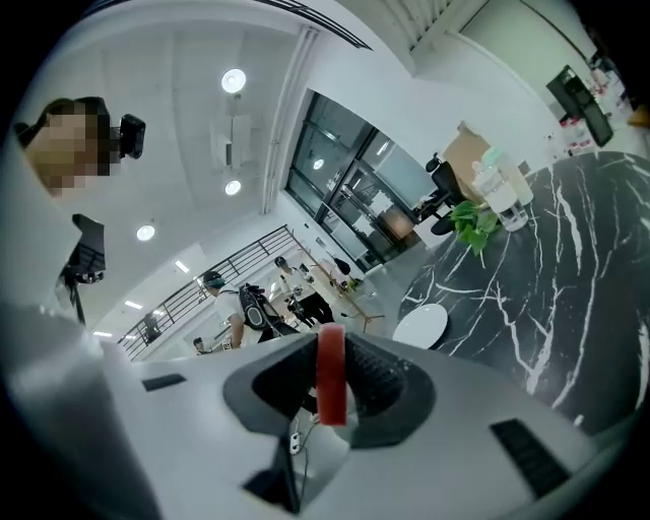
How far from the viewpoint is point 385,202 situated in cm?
350.7

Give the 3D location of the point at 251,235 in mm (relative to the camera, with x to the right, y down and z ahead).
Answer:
(-2914, -874, 5372)

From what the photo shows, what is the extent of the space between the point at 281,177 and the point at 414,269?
4.972 m

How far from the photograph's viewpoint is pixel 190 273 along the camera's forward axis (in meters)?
4.415

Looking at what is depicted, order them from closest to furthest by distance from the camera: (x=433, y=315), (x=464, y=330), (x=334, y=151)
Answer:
(x=464, y=330) → (x=433, y=315) → (x=334, y=151)

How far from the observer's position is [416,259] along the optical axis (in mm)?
2822

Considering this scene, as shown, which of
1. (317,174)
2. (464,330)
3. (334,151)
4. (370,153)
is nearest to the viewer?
(464,330)

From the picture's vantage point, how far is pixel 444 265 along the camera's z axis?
1.535 feet

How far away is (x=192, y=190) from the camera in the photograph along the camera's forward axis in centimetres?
360.7

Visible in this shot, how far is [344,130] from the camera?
10.191ft

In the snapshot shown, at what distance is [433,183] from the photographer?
2.555m

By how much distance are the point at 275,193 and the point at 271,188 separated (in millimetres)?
331

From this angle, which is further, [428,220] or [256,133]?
[256,133]

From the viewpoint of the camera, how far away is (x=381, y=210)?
12.121ft

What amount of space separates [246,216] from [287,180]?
2.305m

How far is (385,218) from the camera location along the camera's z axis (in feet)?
12.321

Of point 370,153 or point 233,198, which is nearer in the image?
point 370,153

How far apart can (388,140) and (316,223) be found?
11.026 ft

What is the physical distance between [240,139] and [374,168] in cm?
368.1

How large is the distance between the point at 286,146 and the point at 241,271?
4209 mm

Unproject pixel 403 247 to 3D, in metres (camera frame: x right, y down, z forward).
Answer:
(2.008, -0.293, 3.847)

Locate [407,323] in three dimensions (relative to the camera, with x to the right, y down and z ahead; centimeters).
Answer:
(21.9, 18.1, 37.8)
